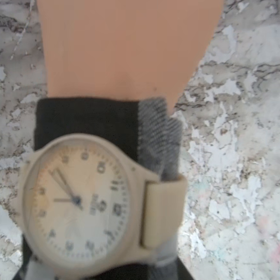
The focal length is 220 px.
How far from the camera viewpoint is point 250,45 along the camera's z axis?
176 mm

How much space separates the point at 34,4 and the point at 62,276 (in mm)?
150

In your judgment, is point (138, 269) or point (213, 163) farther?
point (213, 163)

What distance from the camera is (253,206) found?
18.4 cm

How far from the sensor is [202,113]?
16.9cm

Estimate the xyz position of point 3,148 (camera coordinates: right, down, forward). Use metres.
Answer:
(-0.091, 0.006, 0.131)

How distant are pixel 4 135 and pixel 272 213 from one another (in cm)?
20.4

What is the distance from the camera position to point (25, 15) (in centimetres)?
13.0

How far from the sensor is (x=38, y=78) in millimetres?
135

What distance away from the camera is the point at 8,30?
0.128 meters

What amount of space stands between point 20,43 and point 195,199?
0.160m

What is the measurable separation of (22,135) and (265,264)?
7.90 inches

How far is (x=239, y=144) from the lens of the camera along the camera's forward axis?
179 mm

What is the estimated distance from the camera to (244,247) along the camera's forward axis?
7.23 inches

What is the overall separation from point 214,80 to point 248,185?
3.05 inches

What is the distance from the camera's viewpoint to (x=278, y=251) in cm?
19.1

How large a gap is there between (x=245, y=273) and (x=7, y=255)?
0.573ft

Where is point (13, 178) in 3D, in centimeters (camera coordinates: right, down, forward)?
(-8.5, 2.4, 13.3)

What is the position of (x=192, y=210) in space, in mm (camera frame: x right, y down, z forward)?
(36, 48, 171)
